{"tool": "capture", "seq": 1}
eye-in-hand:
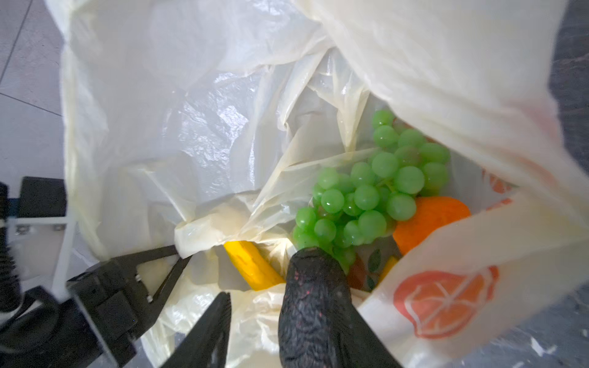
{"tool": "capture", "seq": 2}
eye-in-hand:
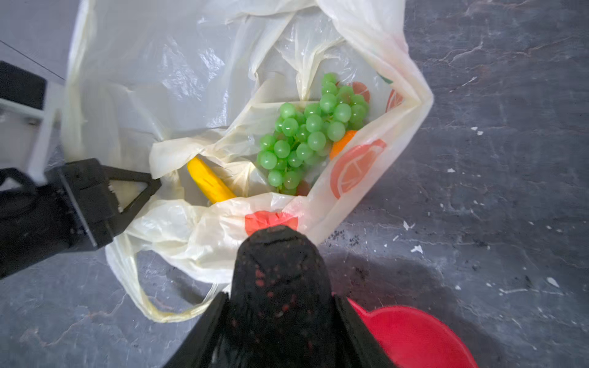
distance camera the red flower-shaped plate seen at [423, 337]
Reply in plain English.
The red flower-shaped plate seen at [423, 337] lies at roughly 17.2 centimeters from the camera.
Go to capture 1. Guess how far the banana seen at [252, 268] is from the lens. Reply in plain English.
The depth of the banana seen at [252, 268] is 21.7 centimeters.
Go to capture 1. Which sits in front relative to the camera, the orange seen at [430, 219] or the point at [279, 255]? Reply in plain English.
Depth-wise, of the orange seen at [430, 219] and the point at [279, 255], the nearer is the orange seen at [430, 219].
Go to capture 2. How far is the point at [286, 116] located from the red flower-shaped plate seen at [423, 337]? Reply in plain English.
The estimated distance from the red flower-shaped plate seen at [423, 337] to the point at [286, 116] is 23.1 centimeters.
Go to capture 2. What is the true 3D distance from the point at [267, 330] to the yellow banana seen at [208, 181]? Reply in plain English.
The straight-line distance between the point at [267, 330] and the yellow banana seen at [208, 181] is 21.1 centimeters.
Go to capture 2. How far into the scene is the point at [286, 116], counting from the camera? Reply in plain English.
The distance between the lens and the point at [286, 116] is 23.4 centimeters.
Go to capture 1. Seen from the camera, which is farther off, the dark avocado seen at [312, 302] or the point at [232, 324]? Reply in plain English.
Measured from the camera, the farther of the dark avocado seen at [312, 302] and the point at [232, 324] is the point at [232, 324].
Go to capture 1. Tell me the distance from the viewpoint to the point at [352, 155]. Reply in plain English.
The distance from the camera to the point at [352, 155] is 19.6 centimeters.
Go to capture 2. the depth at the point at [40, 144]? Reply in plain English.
The distance from the camera to the point at [40, 144] is 16.2 centimeters.
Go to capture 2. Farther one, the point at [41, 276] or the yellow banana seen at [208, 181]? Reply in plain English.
Ranking the point at [41, 276] and the yellow banana seen at [208, 181] by depth, the farther comes out as the point at [41, 276].
